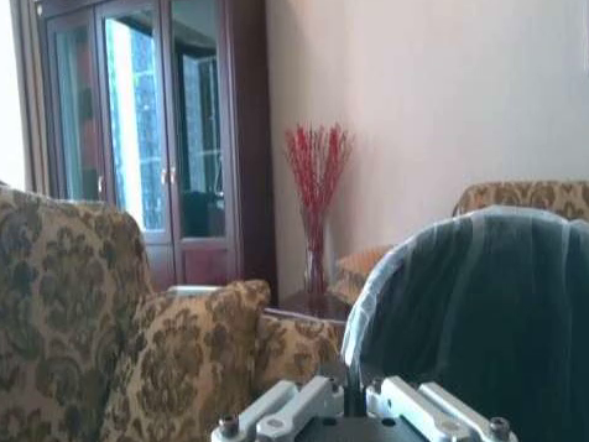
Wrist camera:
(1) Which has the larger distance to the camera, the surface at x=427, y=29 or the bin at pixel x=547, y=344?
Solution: The surface at x=427, y=29
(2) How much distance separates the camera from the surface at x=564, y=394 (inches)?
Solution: 9.4 inches
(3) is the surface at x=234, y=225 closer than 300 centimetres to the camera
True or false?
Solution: True
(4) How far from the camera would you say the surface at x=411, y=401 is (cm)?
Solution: 14.2 centimetres
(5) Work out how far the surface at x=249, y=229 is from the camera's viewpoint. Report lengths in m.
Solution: 2.323 metres
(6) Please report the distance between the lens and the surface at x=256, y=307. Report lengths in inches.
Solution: 42.1 inches
